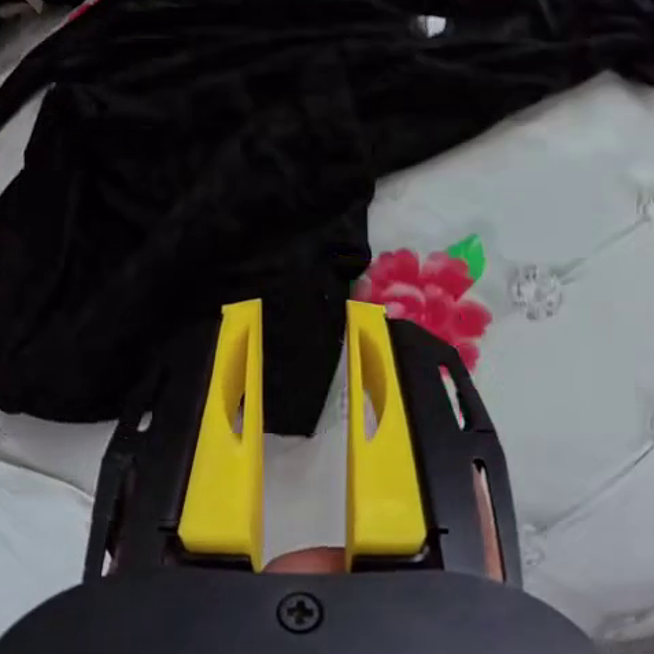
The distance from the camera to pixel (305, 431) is 29 cm.
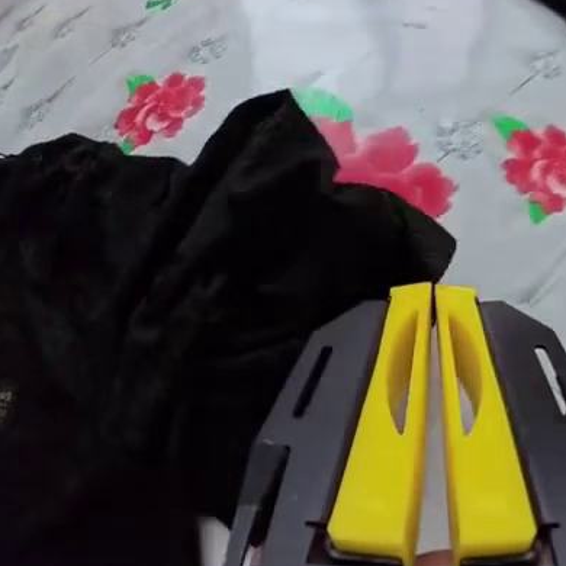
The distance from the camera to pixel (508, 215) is 34 cm.
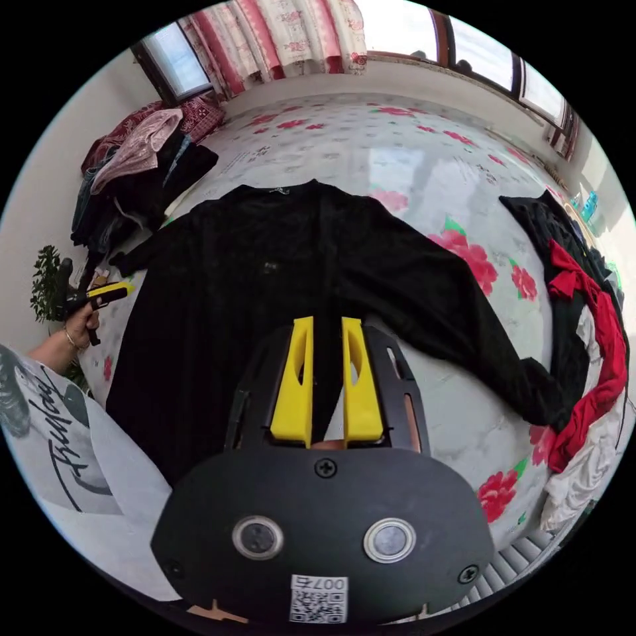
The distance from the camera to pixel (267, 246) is 42 cm.
